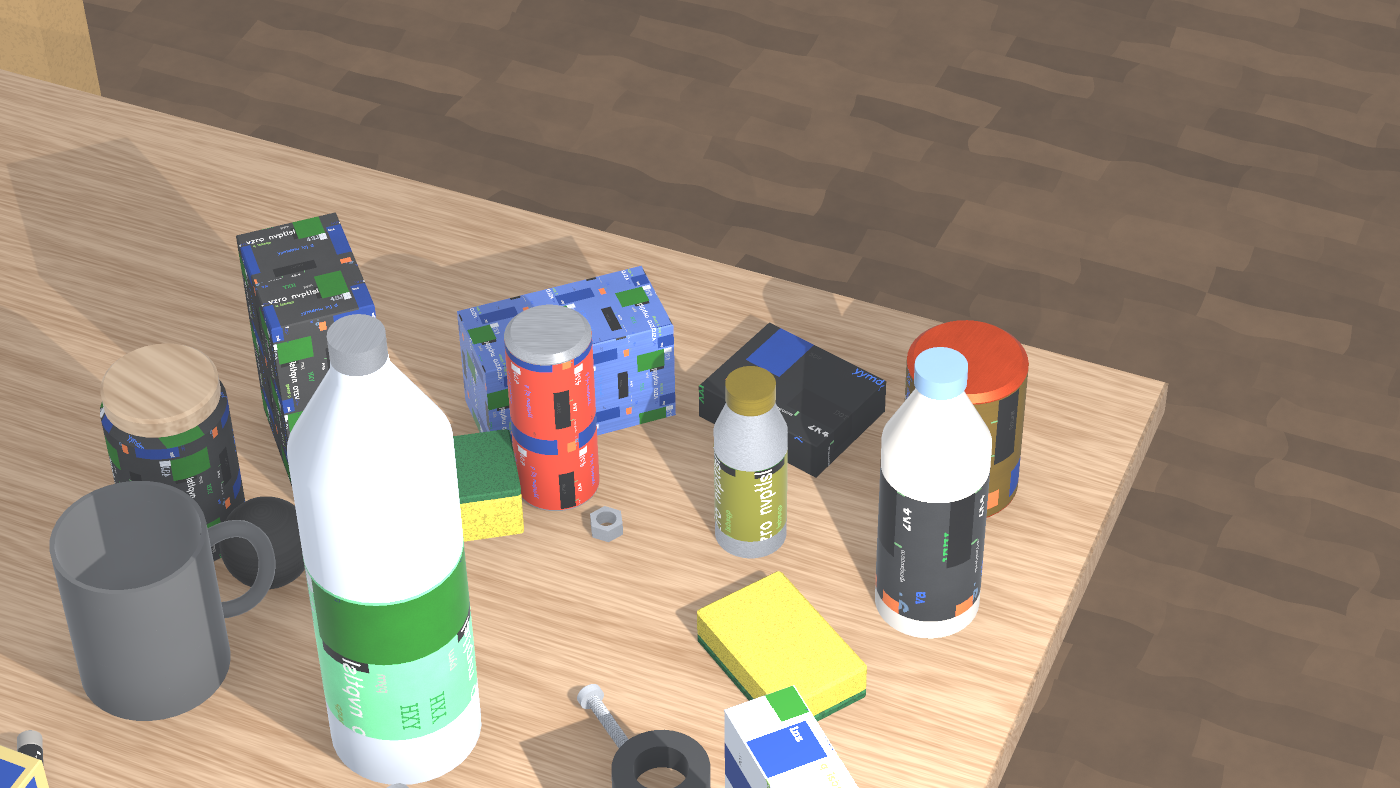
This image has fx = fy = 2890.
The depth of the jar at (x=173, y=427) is 1.70 m.
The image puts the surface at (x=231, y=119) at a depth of 3.57 m.
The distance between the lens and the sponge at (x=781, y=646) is 1.70 m.
